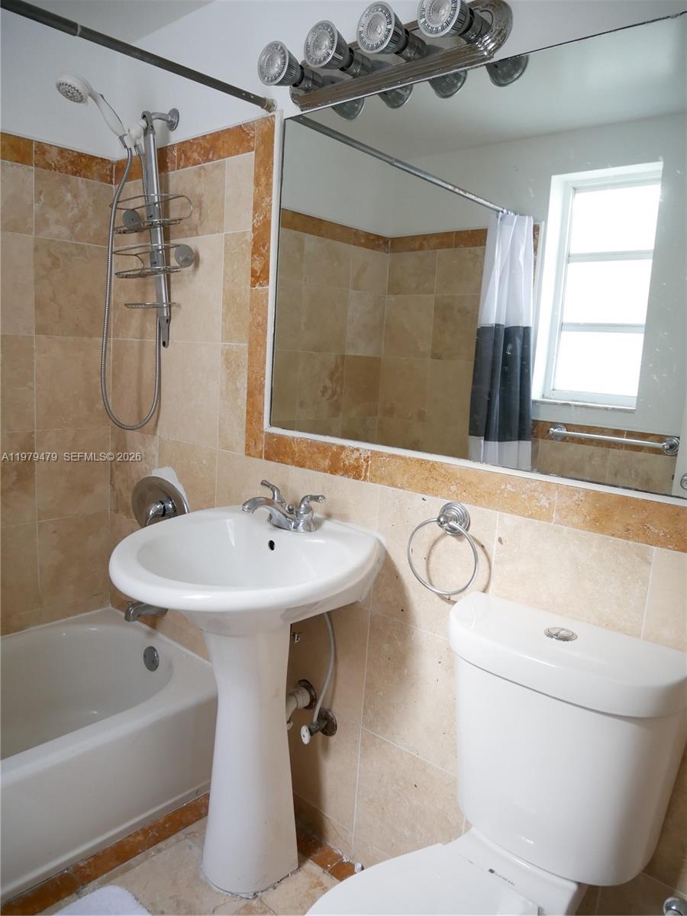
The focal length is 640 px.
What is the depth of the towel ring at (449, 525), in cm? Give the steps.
Endpoints: (448, 502), (449, 600)
Real span ≈ 21.0 cm
Apparent span = √((449 - 448)² + (600 - 502)²) = 98 px
Distance from the camera = focal length × real span / apparent span = 640 × 21.0 / 98 = 137.1 cm
